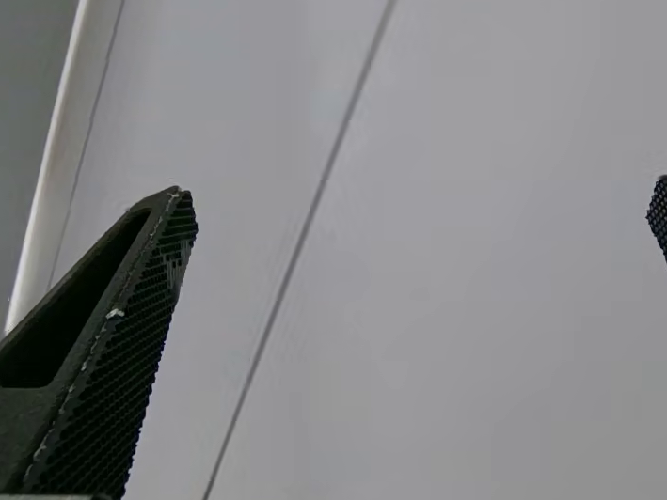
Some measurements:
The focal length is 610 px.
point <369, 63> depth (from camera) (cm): 43.3
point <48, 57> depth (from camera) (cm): 70.2
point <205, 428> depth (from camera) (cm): 54.8
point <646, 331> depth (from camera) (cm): 31.3
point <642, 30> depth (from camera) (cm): 31.3
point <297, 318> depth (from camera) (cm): 48.2
